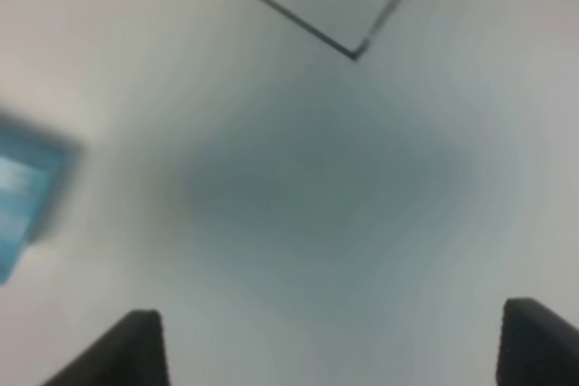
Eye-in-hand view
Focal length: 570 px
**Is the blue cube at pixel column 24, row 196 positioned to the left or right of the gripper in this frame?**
Hmm, left.

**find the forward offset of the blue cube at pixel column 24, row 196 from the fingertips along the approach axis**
Something like 8.3 cm.

